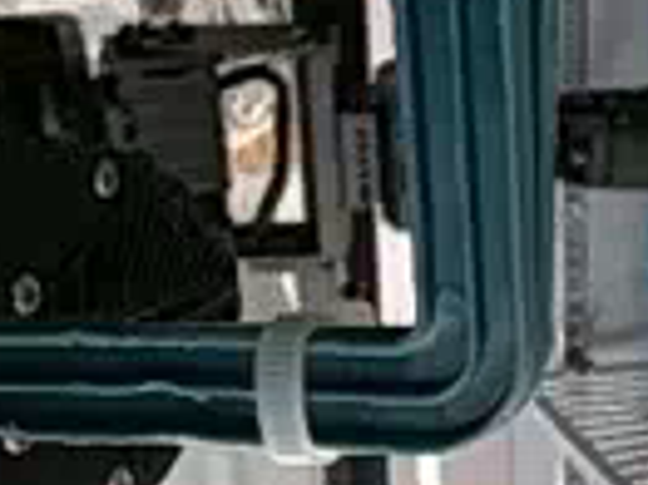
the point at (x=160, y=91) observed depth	47.4 cm
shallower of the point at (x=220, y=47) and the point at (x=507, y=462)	the point at (x=220, y=47)
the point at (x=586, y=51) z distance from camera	62.0 cm
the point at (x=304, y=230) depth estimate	49.3 cm
